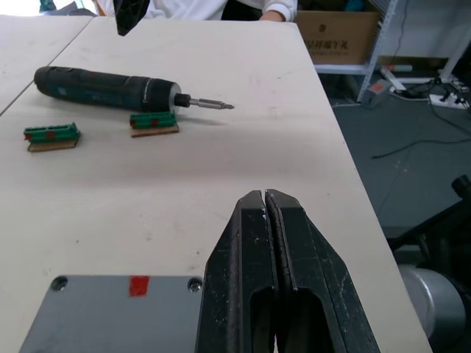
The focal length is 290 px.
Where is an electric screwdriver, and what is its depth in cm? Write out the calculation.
Pixel: (137, 93)
Opposite edges: (34, 80), (232, 105)
Span in pixels = sqrt((232 - 34)^2 + (105 - 80)^2) = 200 px
Actual span: about 22.6 cm
Distance = focal length * actual span / span in pixels = 290 * 22.6 / 200 = 32.8 cm
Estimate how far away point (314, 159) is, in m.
0.29
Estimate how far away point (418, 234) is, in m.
0.67
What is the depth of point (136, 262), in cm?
20.4
